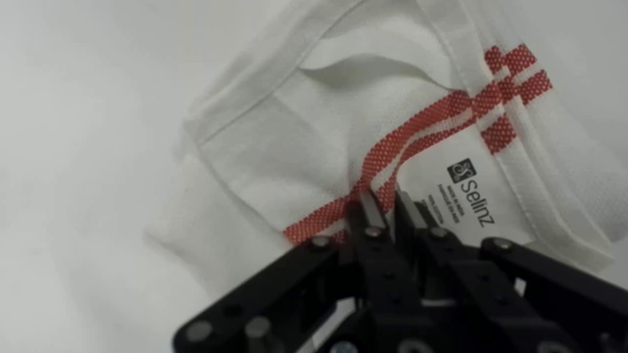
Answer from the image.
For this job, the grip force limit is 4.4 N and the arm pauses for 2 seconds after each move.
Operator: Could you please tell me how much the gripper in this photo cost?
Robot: I'm sorry, but the photo doesn't show what the gripper cost.
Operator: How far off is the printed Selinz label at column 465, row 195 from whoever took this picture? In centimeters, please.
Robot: 16.9
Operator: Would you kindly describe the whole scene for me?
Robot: A white cloth with red stripes lies bunched up on a plain white surface. A white label printed with the name Selinz is visible on it. A black gripper reaches in from the bottom of the view, with its fingertips at the cloth.
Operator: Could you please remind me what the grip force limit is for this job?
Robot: It is 4.4 N.
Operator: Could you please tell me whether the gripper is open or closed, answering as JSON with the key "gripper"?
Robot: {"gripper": "closed"}
